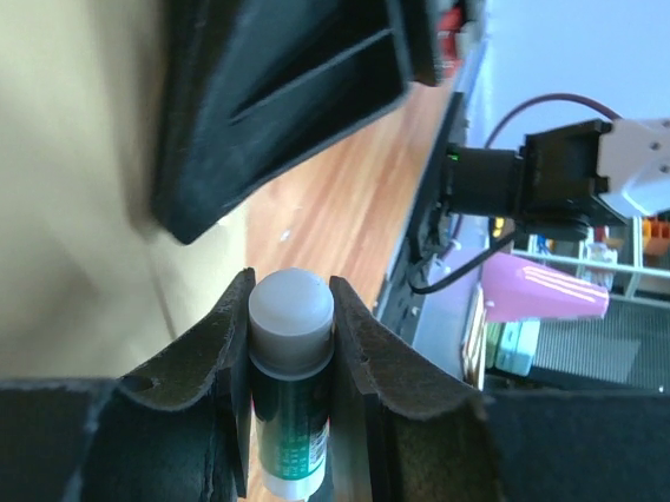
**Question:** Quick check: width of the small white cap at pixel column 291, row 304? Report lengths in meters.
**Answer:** Roughly 0.017 meters.

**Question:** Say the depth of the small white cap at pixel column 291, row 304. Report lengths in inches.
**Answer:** It's 4.1 inches away.

